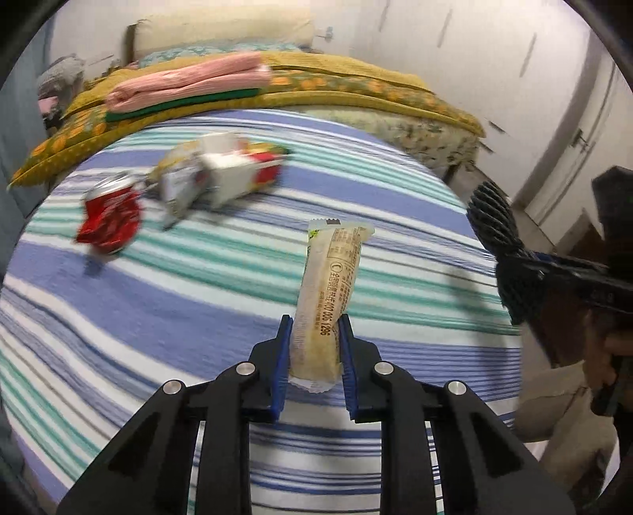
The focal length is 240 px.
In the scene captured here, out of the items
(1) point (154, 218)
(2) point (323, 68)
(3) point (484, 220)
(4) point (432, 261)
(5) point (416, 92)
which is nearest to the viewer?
(3) point (484, 220)

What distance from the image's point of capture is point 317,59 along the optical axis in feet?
2.660

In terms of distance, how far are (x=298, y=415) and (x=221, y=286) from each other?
106 mm

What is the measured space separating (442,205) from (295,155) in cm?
21.9

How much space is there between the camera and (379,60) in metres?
1.847

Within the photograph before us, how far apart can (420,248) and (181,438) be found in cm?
25.3

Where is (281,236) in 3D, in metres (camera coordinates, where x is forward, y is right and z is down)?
(0.214, -0.031, -0.025)

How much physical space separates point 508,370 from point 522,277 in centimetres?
10.3

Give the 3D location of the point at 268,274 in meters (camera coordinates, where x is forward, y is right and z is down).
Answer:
(0.187, -0.038, 0.008)

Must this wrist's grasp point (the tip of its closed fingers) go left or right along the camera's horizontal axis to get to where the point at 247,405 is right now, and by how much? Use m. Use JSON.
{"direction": "left", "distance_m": 0.021}

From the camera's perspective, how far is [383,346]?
16.6 cm

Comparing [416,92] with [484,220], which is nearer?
[484,220]

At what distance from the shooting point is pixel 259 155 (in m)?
0.219

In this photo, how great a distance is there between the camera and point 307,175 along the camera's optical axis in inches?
11.14

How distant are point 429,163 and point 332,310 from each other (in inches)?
40.58

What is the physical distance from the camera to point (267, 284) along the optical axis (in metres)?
0.182

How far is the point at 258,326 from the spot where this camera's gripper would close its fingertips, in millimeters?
50

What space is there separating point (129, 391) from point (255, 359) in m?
0.111

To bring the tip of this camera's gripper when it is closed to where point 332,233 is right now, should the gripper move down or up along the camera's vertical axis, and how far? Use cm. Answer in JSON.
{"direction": "up", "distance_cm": 5.2}

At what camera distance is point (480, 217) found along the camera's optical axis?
6.79 inches

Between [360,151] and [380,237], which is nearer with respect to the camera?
[380,237]

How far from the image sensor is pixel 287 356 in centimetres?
9.6

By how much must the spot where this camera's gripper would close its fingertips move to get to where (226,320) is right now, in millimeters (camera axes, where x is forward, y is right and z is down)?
(27, -62, 4)

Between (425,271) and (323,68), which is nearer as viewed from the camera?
(425,271)

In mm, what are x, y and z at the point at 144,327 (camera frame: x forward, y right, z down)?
(137, -123, 45)

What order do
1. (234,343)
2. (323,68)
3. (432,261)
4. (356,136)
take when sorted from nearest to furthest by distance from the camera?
(234,343), (432,261), (356,136), (323,68)

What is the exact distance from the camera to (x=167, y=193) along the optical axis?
18.5cm
